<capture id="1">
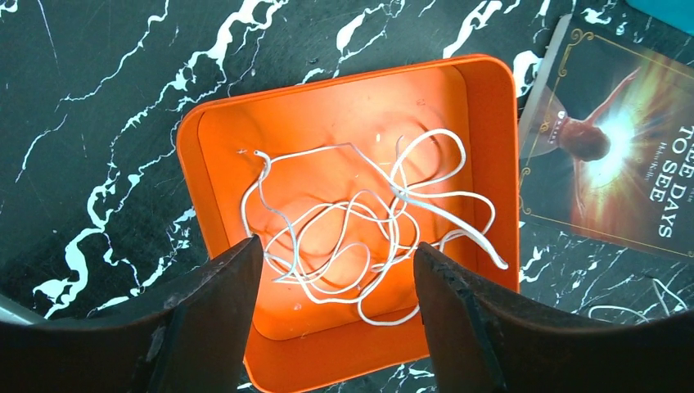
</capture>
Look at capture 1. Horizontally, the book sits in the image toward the right.
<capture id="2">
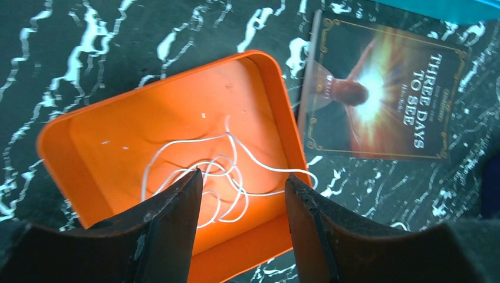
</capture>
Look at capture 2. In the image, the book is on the right.
